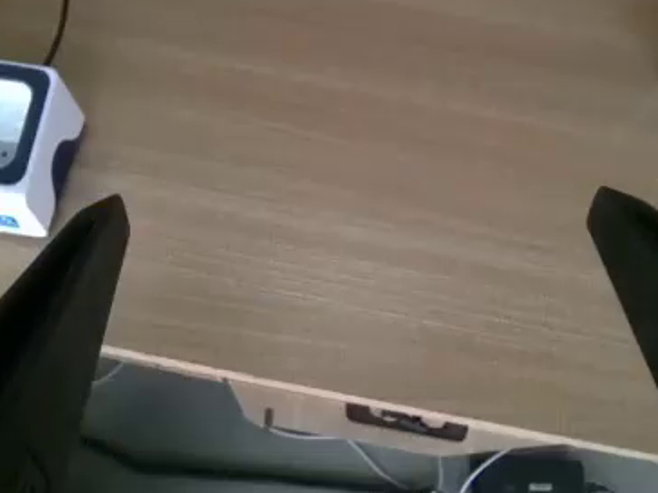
Input: Judge whether pixel (206, 215) lies more than 1000 mm away from the camera.
A. Yes B. No
Output: B. No
Input: is pixel (230, 266) nearer to camera compared to pixel (131, 24)
A. No B. Yes
Output: B. Yes
Input: Is it pixel (163, 313) or pixel (163, 439) that's farther from the camera?
A. pixel (163, 313) B. pixel (163, 439)
Output: B. pixel (163, 439)
Input: In this picture, how far from the camera is pixel (384, 17)?
A. 547 mm B. 1105 mm
Output: A. 547 mm
